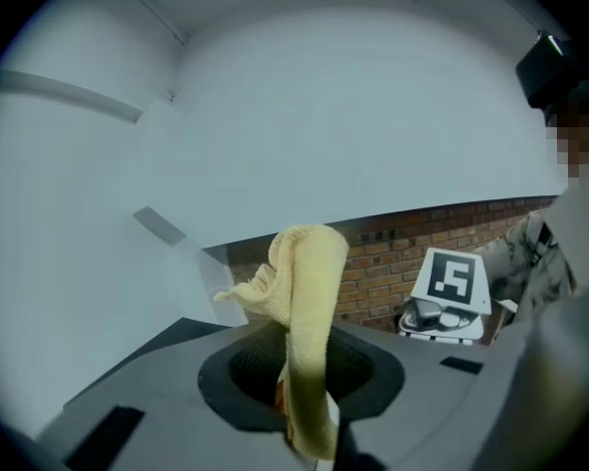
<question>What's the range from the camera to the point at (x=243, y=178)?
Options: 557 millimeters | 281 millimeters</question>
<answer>557 millimeters</answer>
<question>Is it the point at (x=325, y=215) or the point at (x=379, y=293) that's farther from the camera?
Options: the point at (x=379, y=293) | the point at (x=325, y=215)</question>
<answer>the point at (x=379, y=293)</answer>
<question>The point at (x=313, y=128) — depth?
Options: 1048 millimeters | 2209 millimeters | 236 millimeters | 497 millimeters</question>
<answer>497 millimeters</answer>
